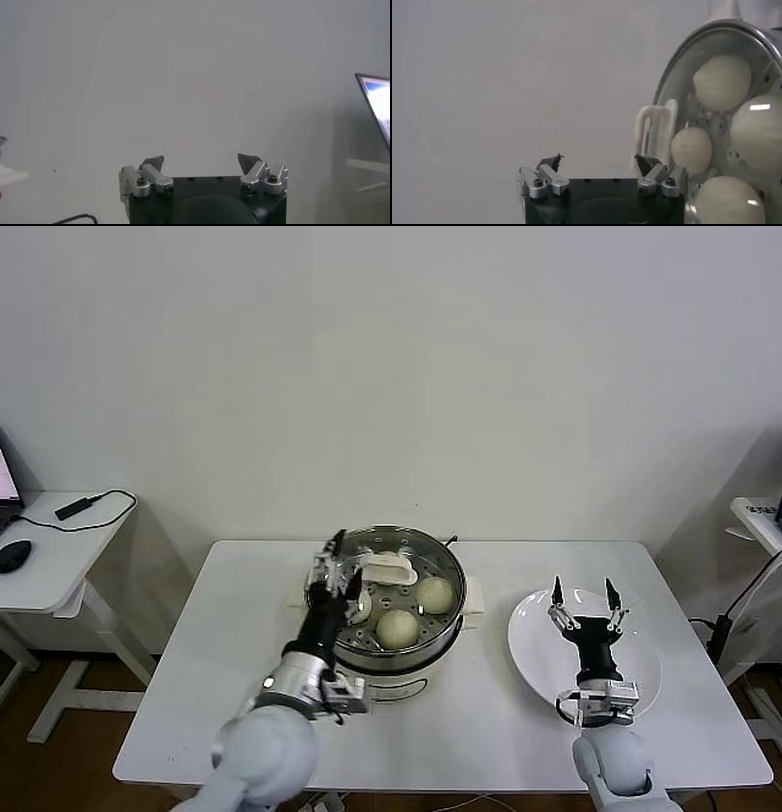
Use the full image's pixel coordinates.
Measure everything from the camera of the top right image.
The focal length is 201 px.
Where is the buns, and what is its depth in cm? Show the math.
Pixel: (722, 81)
Edges: (722, 55), (722, 111)
Span in the image = 111 - 55 = 56 px
True span ≈ 7.6 cm
Depth = focal length · true span / span in the image = 201 · 7.6 / 56 = 27.3 cm
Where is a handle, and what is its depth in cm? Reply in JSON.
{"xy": [655, 134], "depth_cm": 37.7}
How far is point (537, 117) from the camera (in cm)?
52.3
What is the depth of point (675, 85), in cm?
33.8
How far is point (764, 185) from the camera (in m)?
0.21
